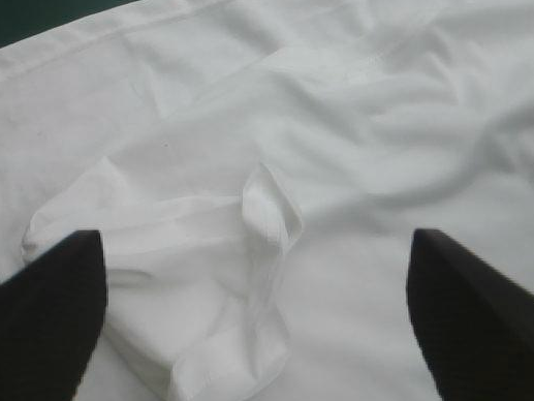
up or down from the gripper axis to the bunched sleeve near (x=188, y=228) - Down
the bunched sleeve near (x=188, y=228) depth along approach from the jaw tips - 18.3 centimeters
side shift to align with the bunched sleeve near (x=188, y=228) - Left 4.3 centimeters
